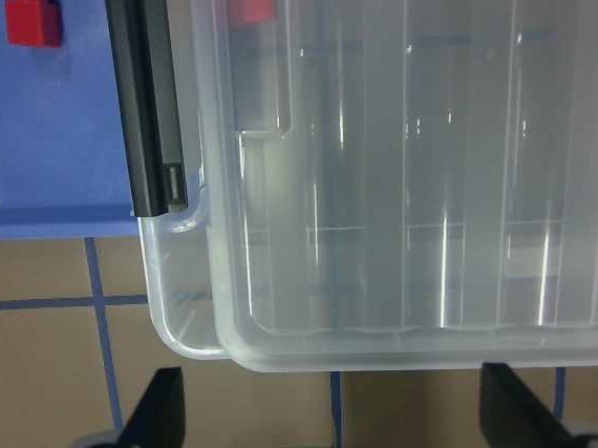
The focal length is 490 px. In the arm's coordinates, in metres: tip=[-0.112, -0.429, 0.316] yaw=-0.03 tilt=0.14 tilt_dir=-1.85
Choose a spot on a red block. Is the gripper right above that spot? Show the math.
Red block: pixel (34, 21)
Going straight down, the gripper lands at: (315, 187)
Offset right in the image ~ -0.237 m
Offset up in the image ~ 0.146 m
Image right, in the arm's axes = (cos(yaw), sin(yaw)) = (cos(-0.03), sin(-0.03)) = (1.000, -0.030)
Image up, in the arm's axes = (-sin(yaw), cos(yaw)) = (0.030, 1.000)
Move = offset right * image right + offset up * image up = -0.237 * (1.000, -0.030) + 0.146 * (0.030, 1.000) = (-0.233, 0.153) m
Goal = tip + move = (-0.112, -0.429) + (-0.233, 0.153) = (-0.345, -0.276) m
Distance to move = sqrt((-0.233)**2 + 0.153**2) = 0.279 m
Lined up (within 0.02 m)? 0.279 >= 0.02, so no
